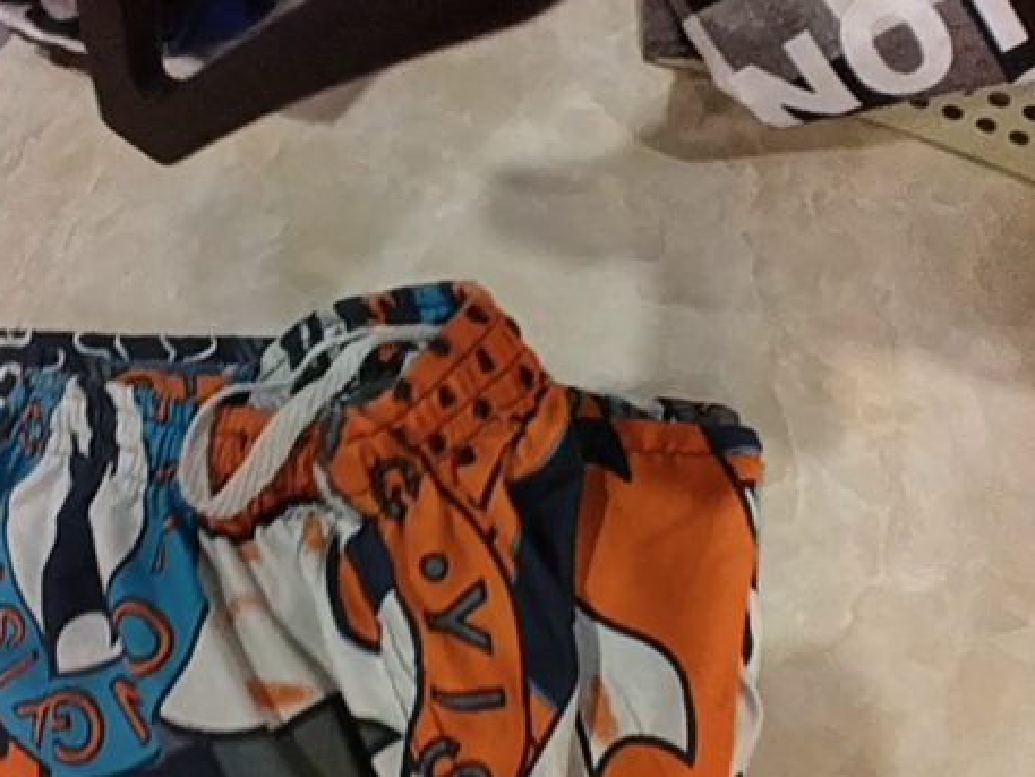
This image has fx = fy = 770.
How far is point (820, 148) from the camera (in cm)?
27.1
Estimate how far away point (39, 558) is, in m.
0.216
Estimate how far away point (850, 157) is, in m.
0.267
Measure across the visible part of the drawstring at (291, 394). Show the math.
Real size ≈ 6.3 cm
Opposite edges: (184, 492), (364, 329)
Size in pixels = √((364 − 184)² + (492 − 329)²) = 243 px
